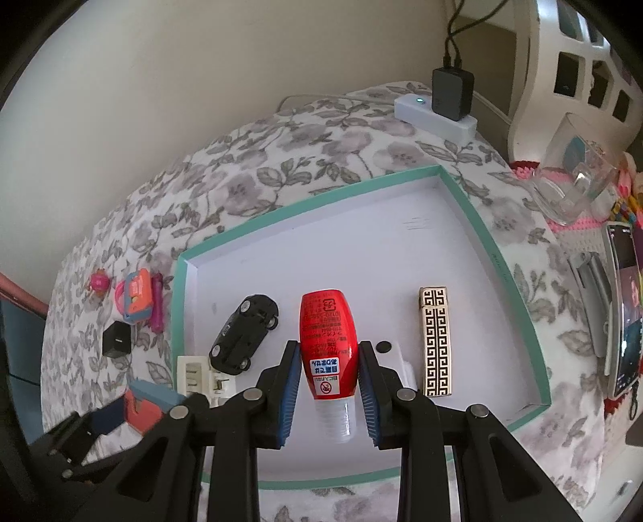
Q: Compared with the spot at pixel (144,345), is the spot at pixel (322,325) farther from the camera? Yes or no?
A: No
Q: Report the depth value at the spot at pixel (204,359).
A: 18.8 cm
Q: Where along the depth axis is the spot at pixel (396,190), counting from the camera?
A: 22.3 cm
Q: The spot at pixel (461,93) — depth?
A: 18.7 cm
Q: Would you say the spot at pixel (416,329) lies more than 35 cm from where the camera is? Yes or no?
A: No
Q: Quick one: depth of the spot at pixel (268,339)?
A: 20.6 cm
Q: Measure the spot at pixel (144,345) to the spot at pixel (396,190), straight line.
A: 34.8 cm
